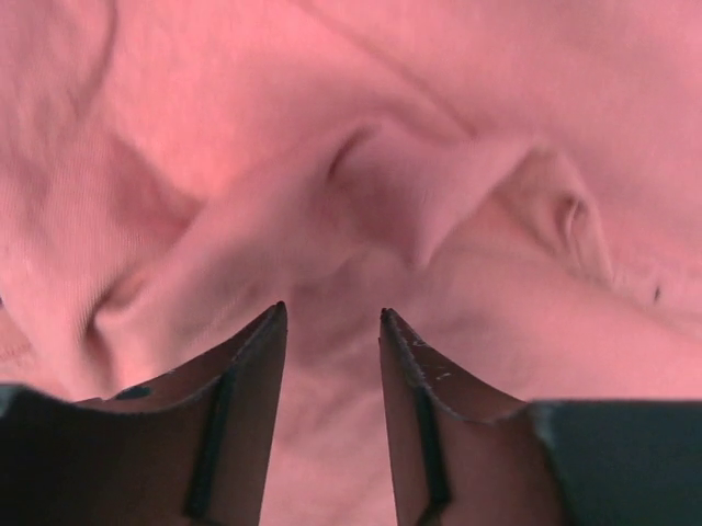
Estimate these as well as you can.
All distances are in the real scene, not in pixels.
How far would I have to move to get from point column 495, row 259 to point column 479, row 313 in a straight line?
around 0.02 m

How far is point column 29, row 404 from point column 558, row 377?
around 0.19 m

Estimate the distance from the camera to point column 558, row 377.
around 0.19 m

